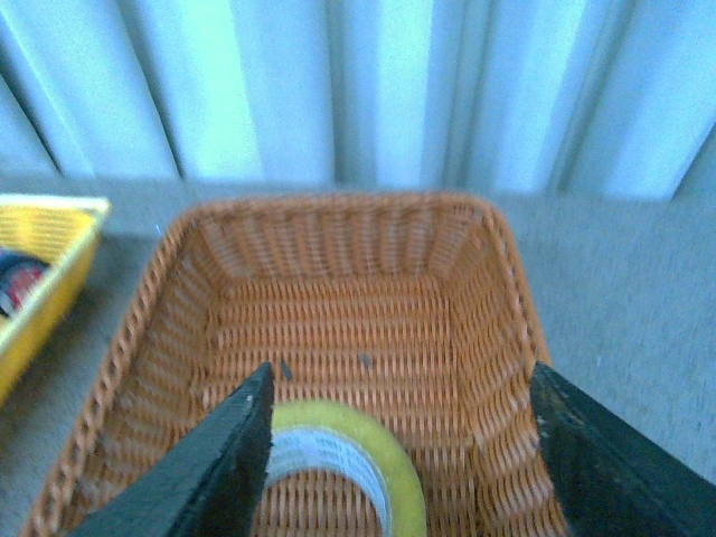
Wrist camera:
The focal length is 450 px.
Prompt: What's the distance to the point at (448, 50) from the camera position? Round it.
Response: ~38 centimeters

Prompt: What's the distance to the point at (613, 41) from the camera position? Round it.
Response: ~39 centimeters

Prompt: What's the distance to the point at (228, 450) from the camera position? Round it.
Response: ~8 centimeters

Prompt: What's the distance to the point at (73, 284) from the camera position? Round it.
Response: ~33 centimeters

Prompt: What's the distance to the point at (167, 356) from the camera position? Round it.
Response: ~27 centimeters

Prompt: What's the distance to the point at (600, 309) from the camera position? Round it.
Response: ~35 centimeters

